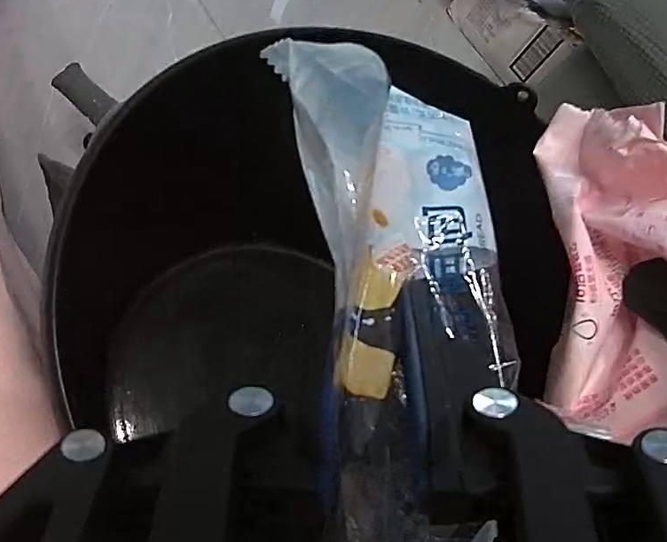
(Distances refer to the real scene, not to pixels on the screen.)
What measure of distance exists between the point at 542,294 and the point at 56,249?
0.622 ft

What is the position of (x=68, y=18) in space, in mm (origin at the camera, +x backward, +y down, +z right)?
(-597, -311, -356)

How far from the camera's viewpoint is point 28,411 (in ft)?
0.366

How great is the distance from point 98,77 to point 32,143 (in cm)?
12.3

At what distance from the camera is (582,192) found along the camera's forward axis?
0.145m

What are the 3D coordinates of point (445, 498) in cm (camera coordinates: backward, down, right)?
(-6.9, 3.2, 1.5)

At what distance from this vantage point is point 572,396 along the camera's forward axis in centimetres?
14.3

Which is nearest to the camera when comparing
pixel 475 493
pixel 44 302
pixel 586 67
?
pixel 475 493

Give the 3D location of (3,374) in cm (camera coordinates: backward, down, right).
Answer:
(-11.2, 2.8, -7.8)

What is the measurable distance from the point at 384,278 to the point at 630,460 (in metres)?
0.067

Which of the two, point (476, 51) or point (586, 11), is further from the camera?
point (476, 51)

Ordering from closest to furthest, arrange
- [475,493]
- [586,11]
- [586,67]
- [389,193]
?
[475,493], [389,193], [586,11], [586,67]

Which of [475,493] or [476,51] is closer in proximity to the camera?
[475,493]

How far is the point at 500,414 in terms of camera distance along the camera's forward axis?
0.077 m

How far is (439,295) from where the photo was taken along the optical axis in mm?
123

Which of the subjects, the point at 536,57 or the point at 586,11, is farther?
the point at 536,57

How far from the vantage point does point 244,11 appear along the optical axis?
2.358 ft

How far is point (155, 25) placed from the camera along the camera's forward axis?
64.8 cm

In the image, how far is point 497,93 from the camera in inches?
7.93

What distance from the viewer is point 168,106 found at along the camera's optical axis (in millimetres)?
154

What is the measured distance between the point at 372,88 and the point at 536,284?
0.441 ft

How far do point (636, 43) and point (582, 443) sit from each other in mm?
515

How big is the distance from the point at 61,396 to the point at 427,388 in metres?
0.077
